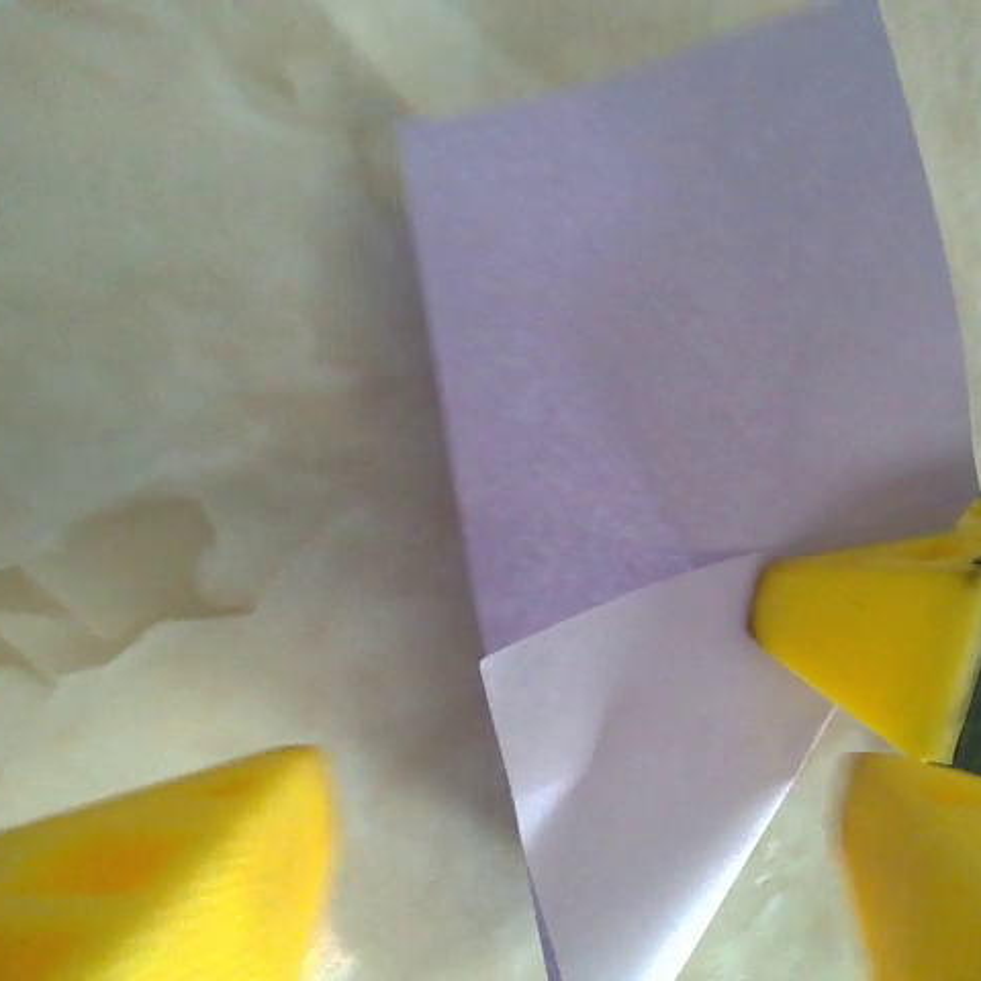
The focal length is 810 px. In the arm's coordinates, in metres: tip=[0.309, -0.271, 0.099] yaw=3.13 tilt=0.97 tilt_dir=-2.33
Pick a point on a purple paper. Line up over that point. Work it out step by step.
Purple paper: pixel (695, 332)
Where the gripper would land: (268, 734)
Offset right in the picture ≈ 0.051 m
Offset up in the picture ≈ 0.079 m
Picture right, in the arm's axes = (cos(yaw), sin(yaw)) = (cos(3.13), sin(3.13)) = (-1.000, 0.012)
Picture up, in the arm's axes = (-sin(yaw), cos(yaw)) = (-0.012, -1.000)
Move = offset right · picture right + offset up · picture up = 0.051 · (-1.000, 0.012) + 0.079 · (-0.012, -1.000) = (-0.052, -0.078) m
Target = tip + move = (0.309, -0.271) + (-0.052, -0.078) = (0.257, -0.349) m
Length of the move = √((-0.052)² + (-0.078)²) = 0.094 m
Lined up before moving (within 0.02 m)? 0.094 ≥ 0.02, so no
